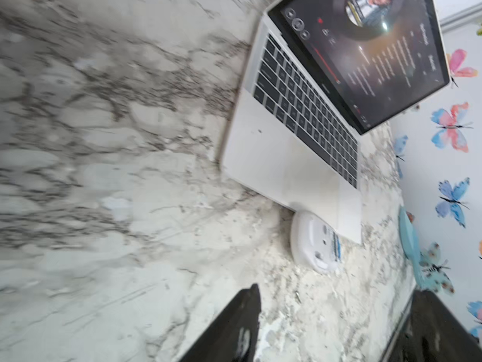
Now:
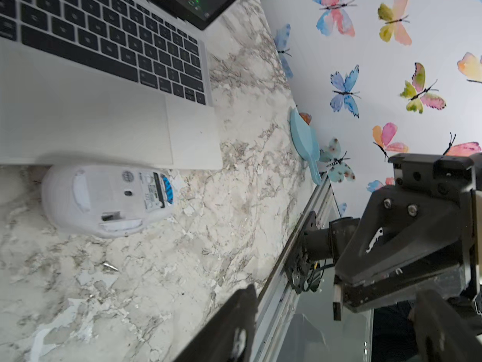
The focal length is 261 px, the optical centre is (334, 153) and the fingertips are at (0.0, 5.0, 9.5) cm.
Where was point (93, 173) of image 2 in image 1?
[314, 221]
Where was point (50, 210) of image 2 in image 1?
[296, 238]
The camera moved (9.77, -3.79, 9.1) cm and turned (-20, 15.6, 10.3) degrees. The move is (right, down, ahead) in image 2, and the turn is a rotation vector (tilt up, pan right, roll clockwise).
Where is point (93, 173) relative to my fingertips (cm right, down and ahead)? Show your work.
In image 1: (314, 221)
Lens distortion: small
With the camera's turn undone = (314, 221) rotated by (20, -15.6, -10.3) degrees = (245, 139)
Shift in x = 245 - 93 = 152 px
Pixels from centre = 245 - 334 = -89 px
Depth = (focal length × move right - pixels from centre × move ahead) / shift = (261 × 9.77 - (-89) × 9.1) / 152 = (2549.97 - (-809.9)) / 152 = 3359.87 / 152 = 22.1 cm
Right of the camera ≈ -20.6 cm
Down from the camera ≈ 1.5 cm
Offset = (right, down, depth) - fingertips = (-20.6, 1.5, 22.1) - (0.0, 5.0, 9.5) = (-20.6, -3.5, 12.6) cm
Would the fingertips close on that exact spot? no
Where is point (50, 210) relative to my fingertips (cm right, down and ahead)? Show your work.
In image 1: (296, 238)
Lens distortion: small
With the camera's turn undone = (296, 238) rotated by (20, -15.6, -10.3) degrees = (231, 159)
Shift in x = 231 - 50 = 181 px
Pixels from centre = 231 - 334 = -103 px
Depth = (focal length × move right - pixels from centre × move ahead) / shift = (261 × 9.77 - (-103) × 9.1) / 181 = (2549.97 - (-937.3)) / 181 = 3487.27 / 181 = 19.3 cm
Right of the camera ≈ -21.2 cm
Down from the camera ≈ 3.9 cm
Offset = (right, down, depth) - fingertips = (-21.2, 3.9, 19.3) - (0.0, 5.0, 9.5) = (-21.2, -1.1, 9.8) cm
Would the fingertips close on that exact spot? no
